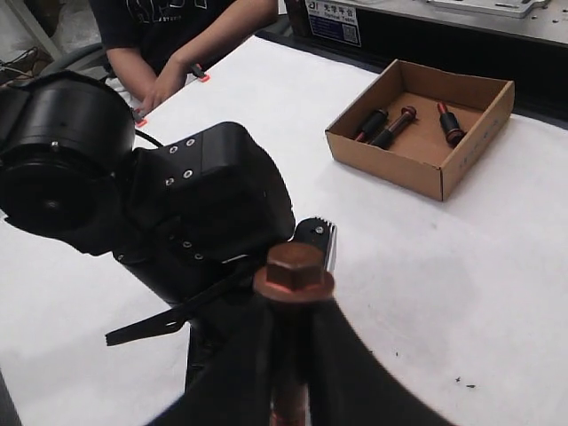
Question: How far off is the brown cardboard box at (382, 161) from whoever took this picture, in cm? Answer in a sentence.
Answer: The range from the camera to the brown cardboard box at (382, 161) is 46.4 centimeters.

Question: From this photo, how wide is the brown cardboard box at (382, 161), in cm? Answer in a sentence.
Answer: The span of the brown cardboard box at (382, 161) from edge to edge is 15.2 centimeters.

